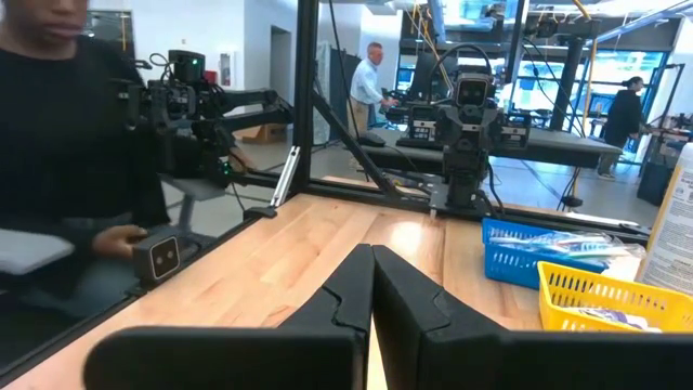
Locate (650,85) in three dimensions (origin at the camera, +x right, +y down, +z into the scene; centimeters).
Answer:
(324.6, -119.3, 367.8)

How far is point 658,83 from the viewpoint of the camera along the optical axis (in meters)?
3.631

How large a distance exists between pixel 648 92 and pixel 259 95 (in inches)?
179.38

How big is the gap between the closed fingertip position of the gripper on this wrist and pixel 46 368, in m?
0.348

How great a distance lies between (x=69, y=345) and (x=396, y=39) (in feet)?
13.423

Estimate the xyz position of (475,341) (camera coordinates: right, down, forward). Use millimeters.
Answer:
(15, 17, 41)

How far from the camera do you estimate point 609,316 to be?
1.300 ft

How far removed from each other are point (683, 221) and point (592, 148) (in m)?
0.632

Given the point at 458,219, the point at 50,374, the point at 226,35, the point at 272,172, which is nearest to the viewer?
the point at 50,374

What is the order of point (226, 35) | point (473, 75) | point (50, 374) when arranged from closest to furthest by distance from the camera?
point (50, 374), point (473, 75), point (226, 35)

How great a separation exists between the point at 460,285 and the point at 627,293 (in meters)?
0.187

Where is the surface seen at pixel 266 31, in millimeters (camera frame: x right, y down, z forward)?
(-1042, -2267, 4782)

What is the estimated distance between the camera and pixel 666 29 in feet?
11.554

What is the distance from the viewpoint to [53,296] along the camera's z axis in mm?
408

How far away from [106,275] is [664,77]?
16.570 feet

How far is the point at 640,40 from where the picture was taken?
3.626m

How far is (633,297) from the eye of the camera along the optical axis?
405mm

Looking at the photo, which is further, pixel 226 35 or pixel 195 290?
pixel 226 35

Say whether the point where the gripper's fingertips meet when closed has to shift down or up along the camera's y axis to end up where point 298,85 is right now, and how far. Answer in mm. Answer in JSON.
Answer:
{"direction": "up", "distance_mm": 260}

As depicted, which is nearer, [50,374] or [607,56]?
[50,374]

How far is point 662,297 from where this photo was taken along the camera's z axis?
39.4 centimetres

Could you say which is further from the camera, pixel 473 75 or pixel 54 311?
pixel 473 75

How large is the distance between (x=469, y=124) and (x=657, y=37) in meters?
4.519

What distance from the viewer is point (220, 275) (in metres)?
0.456

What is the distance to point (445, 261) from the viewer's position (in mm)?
547

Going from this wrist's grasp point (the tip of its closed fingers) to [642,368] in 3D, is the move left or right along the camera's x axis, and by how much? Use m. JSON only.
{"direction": "right", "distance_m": 0.019}

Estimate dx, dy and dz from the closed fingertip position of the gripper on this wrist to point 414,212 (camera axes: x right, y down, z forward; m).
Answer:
(0.142, 0.014, 0.650)
